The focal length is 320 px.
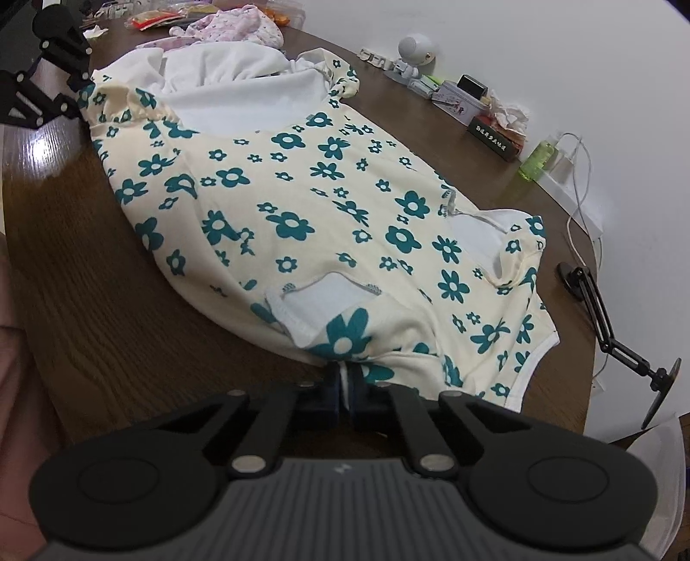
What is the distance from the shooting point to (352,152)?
29.4 cm

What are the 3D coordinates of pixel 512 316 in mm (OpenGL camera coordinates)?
(124, -17, -218)

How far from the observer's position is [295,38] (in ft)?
2.014

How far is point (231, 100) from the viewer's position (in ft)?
0.968

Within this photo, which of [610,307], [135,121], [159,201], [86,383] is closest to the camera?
[86,383]

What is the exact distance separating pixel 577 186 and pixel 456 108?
0.971ft

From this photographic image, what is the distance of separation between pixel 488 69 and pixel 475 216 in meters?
0.481

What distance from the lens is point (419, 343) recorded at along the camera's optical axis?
16.5 cm

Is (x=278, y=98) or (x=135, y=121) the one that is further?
(x=278, y=98)

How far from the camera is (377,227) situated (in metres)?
0.246

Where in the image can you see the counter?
(39,156)

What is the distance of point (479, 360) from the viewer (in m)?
0.196

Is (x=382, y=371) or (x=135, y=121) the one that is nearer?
(x=382, y=371)

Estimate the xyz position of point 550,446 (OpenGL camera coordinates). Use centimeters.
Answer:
(4.4, -3.4, -5.4)

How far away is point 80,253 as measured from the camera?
5.83 inches

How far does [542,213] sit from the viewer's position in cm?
43.7

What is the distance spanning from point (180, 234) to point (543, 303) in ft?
0.994

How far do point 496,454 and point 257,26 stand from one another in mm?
598
